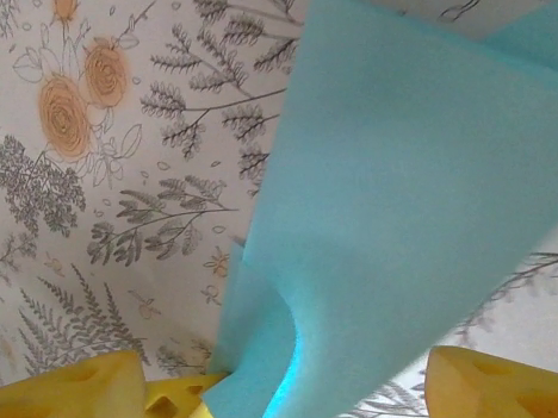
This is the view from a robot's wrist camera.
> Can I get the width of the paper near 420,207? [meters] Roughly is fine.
around 0.09 m
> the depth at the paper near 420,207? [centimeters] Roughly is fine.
around 14 cm
